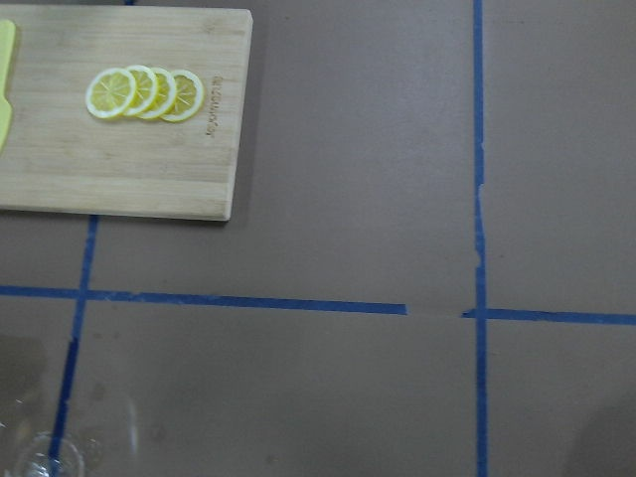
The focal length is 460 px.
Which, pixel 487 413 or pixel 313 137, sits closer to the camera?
pixel 487 413

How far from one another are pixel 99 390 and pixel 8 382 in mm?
92

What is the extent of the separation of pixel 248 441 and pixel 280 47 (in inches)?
16.28

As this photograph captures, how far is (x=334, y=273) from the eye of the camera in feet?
1.503

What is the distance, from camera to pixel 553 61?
1.641 feet

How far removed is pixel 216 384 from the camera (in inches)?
17.29

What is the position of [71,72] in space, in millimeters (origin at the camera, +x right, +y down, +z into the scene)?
(-270, -179, 498)

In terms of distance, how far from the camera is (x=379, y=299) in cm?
45.2

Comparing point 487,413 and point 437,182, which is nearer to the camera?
point 487,413

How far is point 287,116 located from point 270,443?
0.330m

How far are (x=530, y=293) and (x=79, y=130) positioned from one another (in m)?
0.488

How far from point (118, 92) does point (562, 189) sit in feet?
1.541

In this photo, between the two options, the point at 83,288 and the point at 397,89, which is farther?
the point at 397,89

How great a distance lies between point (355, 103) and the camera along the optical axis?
497 mm

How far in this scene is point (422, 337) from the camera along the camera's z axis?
0.442 meters

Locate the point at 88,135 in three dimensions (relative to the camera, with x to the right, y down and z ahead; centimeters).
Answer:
(-24.1, -10.6, 48.1)

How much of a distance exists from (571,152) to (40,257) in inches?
22.06

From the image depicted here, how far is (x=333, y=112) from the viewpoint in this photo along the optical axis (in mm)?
496

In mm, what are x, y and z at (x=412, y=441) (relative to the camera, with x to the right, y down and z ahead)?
(86, 188, 422)

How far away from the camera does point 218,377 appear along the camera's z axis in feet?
1.445

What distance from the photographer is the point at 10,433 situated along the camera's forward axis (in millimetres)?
435
